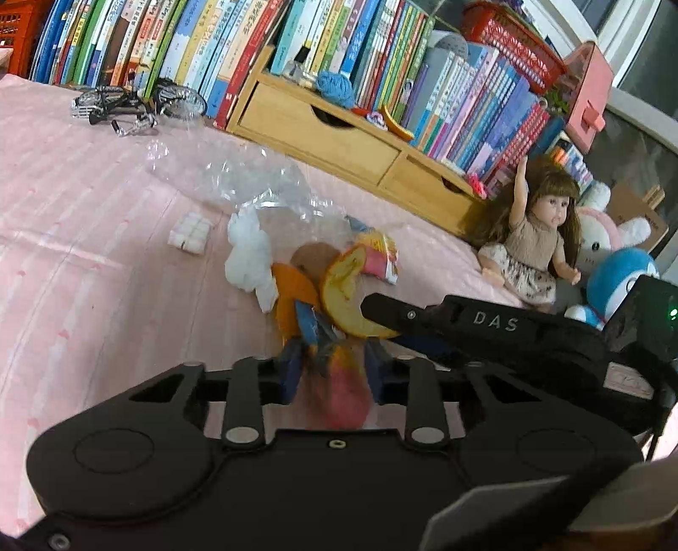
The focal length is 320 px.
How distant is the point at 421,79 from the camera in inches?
16.97

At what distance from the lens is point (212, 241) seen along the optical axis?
8.53 inches

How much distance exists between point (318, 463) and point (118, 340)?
13.0 cm

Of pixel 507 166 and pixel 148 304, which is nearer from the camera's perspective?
pixel 148 304

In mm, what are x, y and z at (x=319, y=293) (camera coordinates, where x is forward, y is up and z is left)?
(203, -17, 11)

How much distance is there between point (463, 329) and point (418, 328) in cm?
3.5

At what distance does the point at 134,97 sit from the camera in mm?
280

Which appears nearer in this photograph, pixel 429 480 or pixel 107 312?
pixel 429 480

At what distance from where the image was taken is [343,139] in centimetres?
43.7

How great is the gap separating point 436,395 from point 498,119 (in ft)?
1.853

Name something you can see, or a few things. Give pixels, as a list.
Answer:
- blurred reddish-orange scrap [339,382]

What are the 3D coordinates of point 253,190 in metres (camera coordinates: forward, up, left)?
(0.214, 0.054, 0.058)

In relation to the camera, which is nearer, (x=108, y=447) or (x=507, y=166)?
(x=108, y=447)

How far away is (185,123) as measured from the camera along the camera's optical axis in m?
0.331

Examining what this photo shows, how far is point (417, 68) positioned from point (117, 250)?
0.490 metres

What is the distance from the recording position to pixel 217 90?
0.376 m

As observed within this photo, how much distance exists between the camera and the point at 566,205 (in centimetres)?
42.3

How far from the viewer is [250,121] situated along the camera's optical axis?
1.302ft
